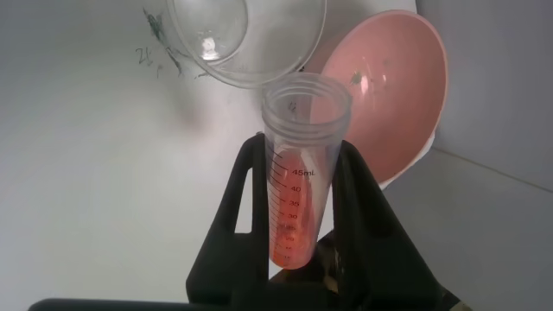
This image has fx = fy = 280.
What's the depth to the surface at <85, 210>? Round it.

0.23 m

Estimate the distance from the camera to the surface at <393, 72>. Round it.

0.28 m

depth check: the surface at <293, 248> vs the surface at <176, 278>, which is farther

The surface at <176, 278>

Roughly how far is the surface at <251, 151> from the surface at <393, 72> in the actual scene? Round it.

0.22 m

